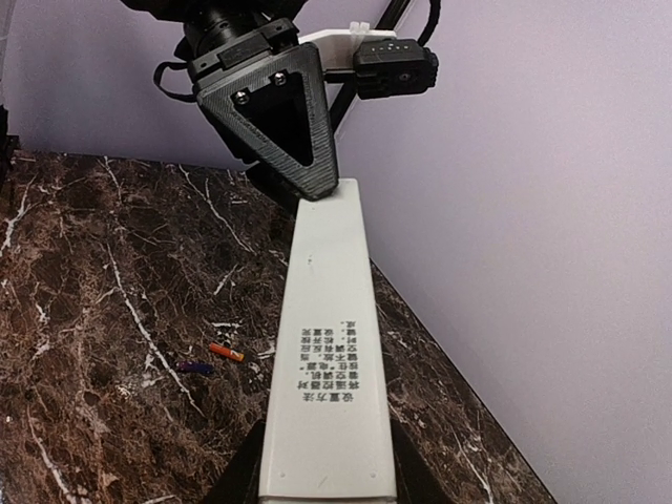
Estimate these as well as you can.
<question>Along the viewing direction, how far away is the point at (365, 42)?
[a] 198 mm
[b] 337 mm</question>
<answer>[a]</answer>
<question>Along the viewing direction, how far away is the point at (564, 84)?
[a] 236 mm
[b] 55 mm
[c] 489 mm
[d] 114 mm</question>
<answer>[c]</answer>
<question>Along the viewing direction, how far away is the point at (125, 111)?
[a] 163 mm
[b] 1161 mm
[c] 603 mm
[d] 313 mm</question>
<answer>[c]</answer>
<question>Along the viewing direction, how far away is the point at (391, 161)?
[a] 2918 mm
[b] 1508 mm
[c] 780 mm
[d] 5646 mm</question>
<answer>[c]</answer>
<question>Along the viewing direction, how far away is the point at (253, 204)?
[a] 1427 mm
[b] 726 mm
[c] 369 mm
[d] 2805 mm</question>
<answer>[b]</answer>
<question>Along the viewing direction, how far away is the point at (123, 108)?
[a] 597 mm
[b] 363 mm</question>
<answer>[a]</answer>
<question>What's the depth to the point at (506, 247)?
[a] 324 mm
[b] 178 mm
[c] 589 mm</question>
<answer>[c]</answer>
